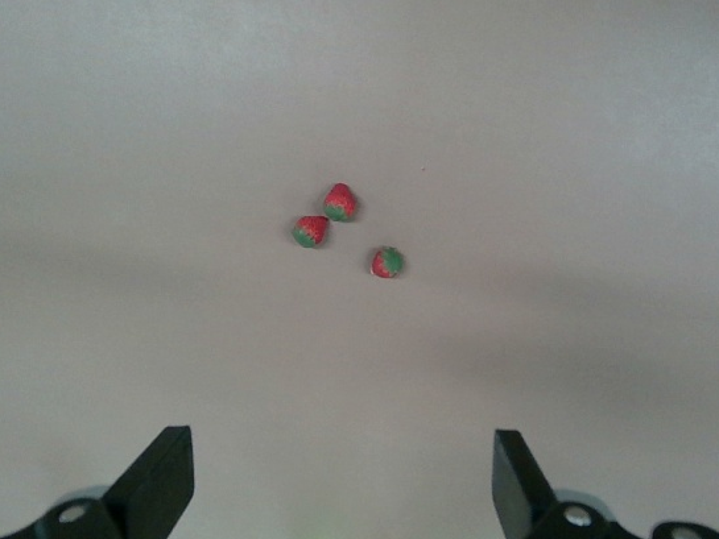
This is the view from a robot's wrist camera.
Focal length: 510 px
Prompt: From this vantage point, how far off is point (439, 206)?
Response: 53.0 centimeters.

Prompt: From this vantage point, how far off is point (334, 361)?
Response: 58.6 centimeters.

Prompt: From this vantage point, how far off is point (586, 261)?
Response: 53.3 centimeters.

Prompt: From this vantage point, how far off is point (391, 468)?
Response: 61.8 centimeters.

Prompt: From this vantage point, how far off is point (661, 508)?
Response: 60.4 centimeters.

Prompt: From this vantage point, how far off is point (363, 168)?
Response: 52.6 centimeters.

